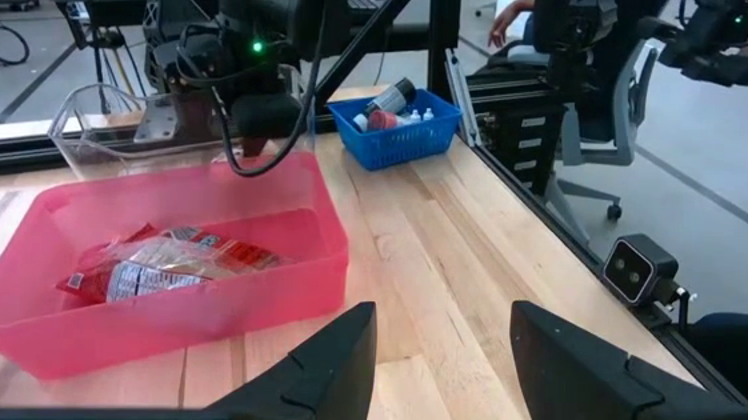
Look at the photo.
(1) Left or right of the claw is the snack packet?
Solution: left
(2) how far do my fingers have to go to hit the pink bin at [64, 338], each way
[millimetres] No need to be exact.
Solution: 240 mm to the left, 103 mm down, 149 mm forward
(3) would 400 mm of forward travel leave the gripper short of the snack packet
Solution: no
